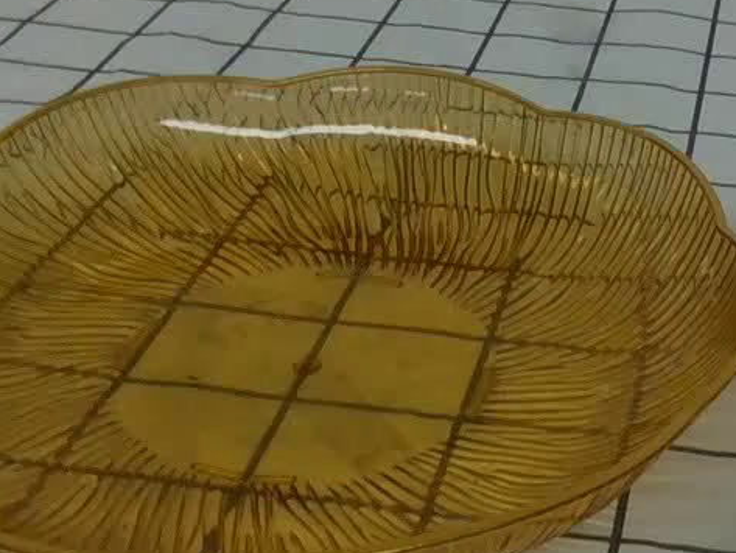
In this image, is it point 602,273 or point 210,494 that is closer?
point 210,494

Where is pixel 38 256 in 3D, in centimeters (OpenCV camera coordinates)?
(-10.0, -0.5, 45.7)

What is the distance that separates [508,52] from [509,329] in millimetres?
219

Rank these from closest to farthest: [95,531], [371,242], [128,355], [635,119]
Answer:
[95,531] < [128,355] < [371,242] < [635,119]

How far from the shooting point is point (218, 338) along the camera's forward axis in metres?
0.424

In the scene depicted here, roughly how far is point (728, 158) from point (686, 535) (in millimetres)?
215

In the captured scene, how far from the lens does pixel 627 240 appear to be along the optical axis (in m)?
0.436

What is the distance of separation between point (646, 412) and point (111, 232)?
0.622 feet

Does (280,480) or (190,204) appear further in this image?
(190,204)

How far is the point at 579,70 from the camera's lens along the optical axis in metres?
0.591

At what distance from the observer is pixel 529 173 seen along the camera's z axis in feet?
1.515

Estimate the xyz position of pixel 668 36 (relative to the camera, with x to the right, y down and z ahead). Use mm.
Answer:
(132, -106, 619)

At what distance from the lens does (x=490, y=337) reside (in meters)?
0.419

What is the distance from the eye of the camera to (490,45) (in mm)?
613

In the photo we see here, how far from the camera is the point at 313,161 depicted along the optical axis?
480 mm

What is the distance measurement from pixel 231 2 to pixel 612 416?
1.140 feet

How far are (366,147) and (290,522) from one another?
6.43 inches

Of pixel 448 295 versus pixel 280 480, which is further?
pixel 448 295

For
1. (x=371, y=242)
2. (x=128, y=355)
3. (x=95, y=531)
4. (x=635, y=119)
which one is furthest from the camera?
(x=635, y=119)

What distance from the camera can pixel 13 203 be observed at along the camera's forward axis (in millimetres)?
460

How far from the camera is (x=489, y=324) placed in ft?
1.392

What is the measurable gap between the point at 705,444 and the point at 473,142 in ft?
0.469

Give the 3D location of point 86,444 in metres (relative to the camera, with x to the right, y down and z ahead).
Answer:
(-0.073, 0.044, 0.382)
